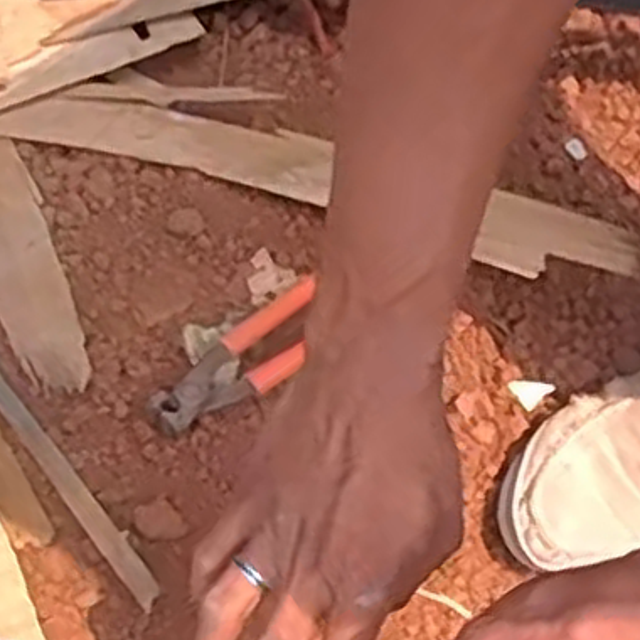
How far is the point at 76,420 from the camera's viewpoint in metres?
0.62

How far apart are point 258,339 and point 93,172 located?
18.7 cm

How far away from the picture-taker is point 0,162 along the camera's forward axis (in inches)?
29.90

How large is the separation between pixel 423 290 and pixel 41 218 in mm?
395

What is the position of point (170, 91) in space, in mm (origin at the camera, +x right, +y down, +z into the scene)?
(-116, -174, 812)

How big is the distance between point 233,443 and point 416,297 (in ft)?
0.86

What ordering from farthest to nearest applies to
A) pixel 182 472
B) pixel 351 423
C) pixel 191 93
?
pixel 191 93 → pixel 182 472 → pixel 351 423

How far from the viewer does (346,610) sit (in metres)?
0.42

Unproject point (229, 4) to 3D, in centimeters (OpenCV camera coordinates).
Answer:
(-7.7, -25.8, 88.4)

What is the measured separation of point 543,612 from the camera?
13.89 inches

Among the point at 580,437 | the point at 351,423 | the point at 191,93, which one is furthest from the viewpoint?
the point at 191,93

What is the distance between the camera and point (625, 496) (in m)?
0.71

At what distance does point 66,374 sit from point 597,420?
0.36 meters

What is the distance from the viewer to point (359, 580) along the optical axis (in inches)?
16.57

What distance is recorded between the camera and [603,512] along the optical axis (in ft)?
2.30

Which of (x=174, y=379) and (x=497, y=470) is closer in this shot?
(x=174, y=379)

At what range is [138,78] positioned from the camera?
818 millimetres

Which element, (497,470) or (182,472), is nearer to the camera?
(182,472)

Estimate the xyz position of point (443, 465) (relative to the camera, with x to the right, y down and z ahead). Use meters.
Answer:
(0.049, 0.060, 0.429)

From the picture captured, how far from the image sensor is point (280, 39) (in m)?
0.88

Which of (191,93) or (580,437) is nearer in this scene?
(580,437)

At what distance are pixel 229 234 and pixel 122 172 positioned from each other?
94 mm

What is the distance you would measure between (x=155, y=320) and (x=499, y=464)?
0.26 meters
